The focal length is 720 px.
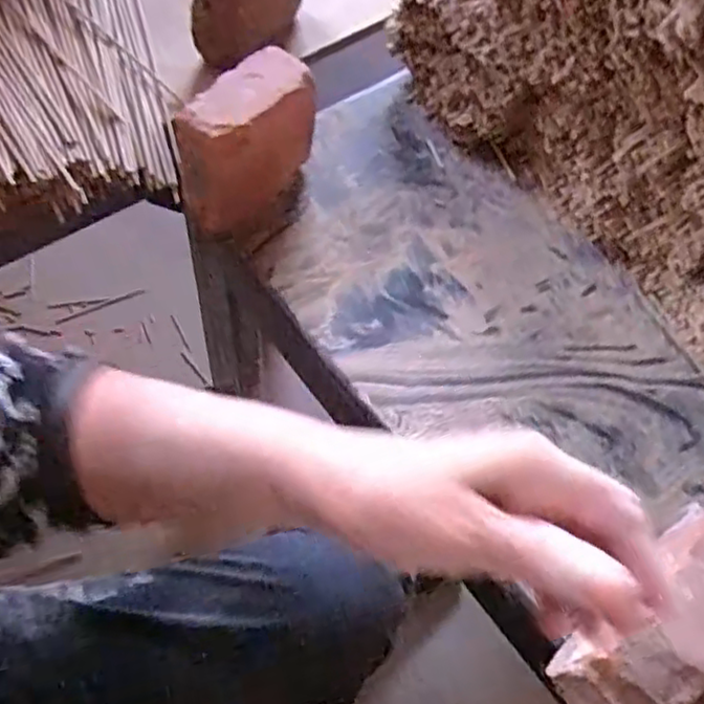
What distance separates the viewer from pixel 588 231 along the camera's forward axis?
665mm

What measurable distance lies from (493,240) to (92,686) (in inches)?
18.88

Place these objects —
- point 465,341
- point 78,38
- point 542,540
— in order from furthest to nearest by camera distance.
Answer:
point 78,38, point 465,341, point 542,540

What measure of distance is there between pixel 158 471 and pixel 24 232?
33.8cm

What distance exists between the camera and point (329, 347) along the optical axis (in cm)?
59.3

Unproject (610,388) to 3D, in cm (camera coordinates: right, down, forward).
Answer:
(21.6, 3.0, 60.6)

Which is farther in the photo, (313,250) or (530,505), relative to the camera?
(313,250)

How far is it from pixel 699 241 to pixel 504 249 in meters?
0.162

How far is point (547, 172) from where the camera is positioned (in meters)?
0.695

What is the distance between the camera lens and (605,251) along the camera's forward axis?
2.192 ft

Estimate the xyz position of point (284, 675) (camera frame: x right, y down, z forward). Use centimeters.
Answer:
(-4.3, 20.7, 46.5)

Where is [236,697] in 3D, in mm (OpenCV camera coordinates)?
(-73, 219, 460)

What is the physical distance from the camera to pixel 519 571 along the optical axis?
27.4 centimetres

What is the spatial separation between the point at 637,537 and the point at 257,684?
0.927 feet

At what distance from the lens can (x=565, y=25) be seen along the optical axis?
59.0 centimetres

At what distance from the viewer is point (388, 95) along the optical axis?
0.740 meters

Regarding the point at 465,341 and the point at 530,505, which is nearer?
the point at 530,505

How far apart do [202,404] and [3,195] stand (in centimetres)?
34.0

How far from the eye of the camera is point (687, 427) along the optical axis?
0.596 metres

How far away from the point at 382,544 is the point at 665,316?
463mm

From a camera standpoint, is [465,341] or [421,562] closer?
[421,562]

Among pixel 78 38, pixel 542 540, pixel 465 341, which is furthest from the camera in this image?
pixel 78 38

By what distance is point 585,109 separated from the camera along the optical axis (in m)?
0.618
